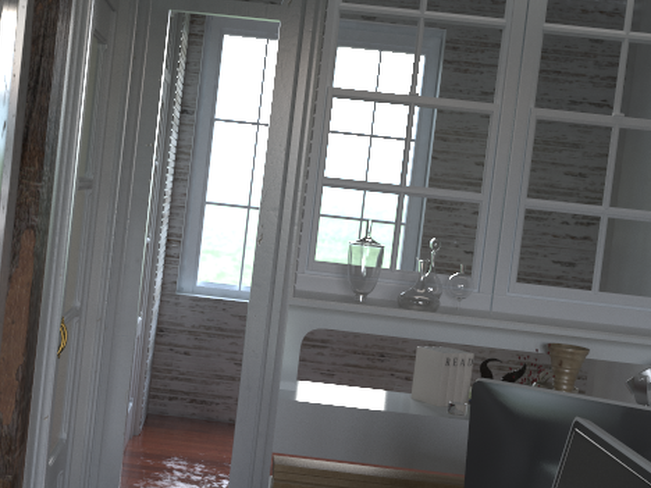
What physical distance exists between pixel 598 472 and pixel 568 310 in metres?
2.48

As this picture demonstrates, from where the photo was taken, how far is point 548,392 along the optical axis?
8.74 ft

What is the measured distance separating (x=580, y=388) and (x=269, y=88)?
2784 mm

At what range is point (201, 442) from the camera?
23.9 feet

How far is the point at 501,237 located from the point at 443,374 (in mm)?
548

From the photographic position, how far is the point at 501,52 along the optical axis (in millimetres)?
4577

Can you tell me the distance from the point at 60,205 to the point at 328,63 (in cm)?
189

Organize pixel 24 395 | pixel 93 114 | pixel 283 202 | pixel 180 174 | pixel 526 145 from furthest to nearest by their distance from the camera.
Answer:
pixel 180 174
pixel 526 145
pixel 283 202
pixel 93 114
pixel 24 395

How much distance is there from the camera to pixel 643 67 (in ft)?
15.1

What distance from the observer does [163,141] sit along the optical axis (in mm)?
7077

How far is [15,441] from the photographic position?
2578 millimetres

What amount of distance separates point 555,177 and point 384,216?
63 cm

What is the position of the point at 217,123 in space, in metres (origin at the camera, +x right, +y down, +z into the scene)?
(-0.71, -0.79, 8.05)

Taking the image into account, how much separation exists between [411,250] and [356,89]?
62cm

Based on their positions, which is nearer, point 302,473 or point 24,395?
point 24,395

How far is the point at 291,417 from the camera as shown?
13.9ft

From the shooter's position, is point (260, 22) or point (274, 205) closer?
point (274, 205)

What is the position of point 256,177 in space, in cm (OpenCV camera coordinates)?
(-45, -44, 808)

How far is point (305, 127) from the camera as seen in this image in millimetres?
4180

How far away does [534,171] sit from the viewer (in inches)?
182

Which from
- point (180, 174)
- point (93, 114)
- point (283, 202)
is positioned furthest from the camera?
point (180, 174)

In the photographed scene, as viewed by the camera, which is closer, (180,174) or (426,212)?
(426,212)

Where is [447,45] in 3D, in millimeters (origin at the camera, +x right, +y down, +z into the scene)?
(436, -723, 4564)
